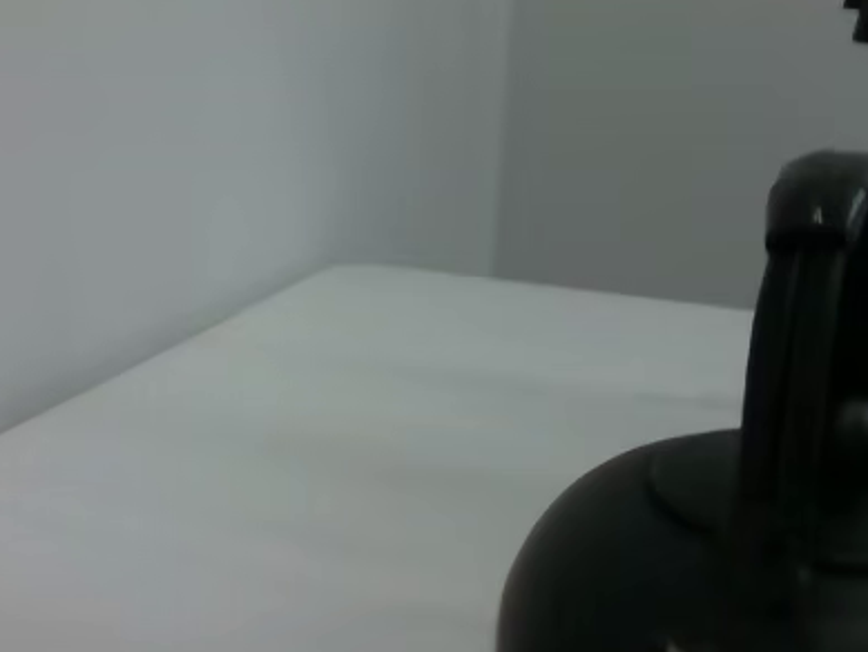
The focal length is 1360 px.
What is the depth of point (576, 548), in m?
0.298
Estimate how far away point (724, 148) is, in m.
0.800
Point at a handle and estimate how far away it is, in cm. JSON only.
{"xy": [826, 318], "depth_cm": 25.5}
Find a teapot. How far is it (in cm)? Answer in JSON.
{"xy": [737, 641], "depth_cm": 25.7}
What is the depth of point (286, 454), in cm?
52.9
